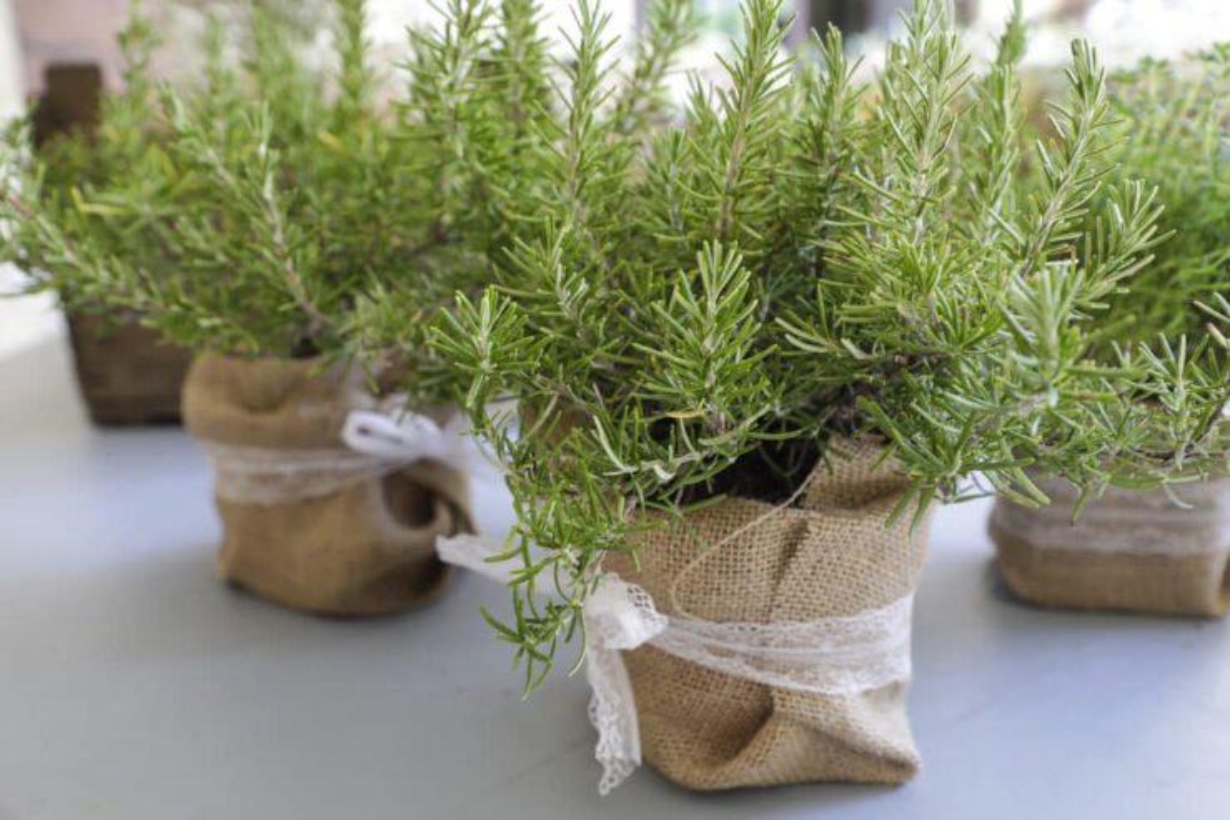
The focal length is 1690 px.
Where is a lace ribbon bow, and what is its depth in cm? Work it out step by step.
Position in the image: (713, 649)
Edges: (440, 556), (909, 666)
Span in the image = sqrt((909 - 440)^2 + (666 - 556)^2) = 482 px
Physical span ≈ 18.3 cm
Depth = focal length * physical span / span in the image = 1690 * 18.3 / 482 = 64.2 cm
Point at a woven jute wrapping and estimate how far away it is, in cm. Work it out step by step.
Position in the image: (778, 587)
Edges: (721, 787), (844, 444)
Span in the image = sqrt((844 - 721)^2 + (787 - 444)^2) = 364 px
Physical span ≈ 13.7 cm
Depth = focal length * physical span / span in the image = 1690 * 13.7 / 364 = 63.6 cm
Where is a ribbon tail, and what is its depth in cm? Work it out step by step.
Position in the image: (613, 717)
Edges: (605, 649), (619, 782)
Span in the image = sqrt((619 - 605)^2 + (782 - 649)^2) = 134 px
Physical span ≈ 5.2 cm
Depth = focal length * physical span / span in the image = 1690 * 5.2 / 134 = 65.6 cm
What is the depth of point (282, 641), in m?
0.789
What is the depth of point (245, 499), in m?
0.812
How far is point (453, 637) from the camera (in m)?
0.782
